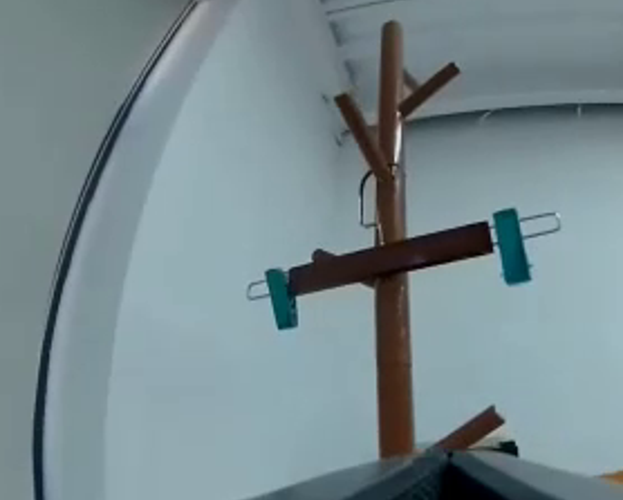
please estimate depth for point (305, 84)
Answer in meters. 1.546
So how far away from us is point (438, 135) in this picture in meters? 1.786
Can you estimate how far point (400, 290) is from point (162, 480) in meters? 0.619
